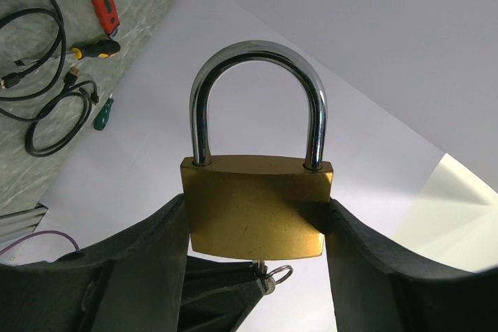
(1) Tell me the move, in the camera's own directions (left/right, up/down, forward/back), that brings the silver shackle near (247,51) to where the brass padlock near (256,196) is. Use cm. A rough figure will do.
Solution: Right: 0 cm; down: 5 cm; forward: 3 cm
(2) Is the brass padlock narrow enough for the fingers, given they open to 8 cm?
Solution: Yep
